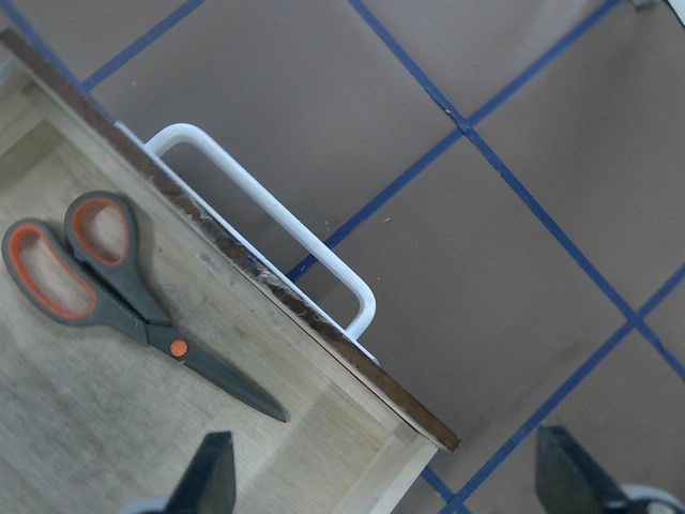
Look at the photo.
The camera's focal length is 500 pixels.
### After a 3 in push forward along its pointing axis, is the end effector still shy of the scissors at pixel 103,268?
yes

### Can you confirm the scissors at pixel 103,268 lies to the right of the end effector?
no

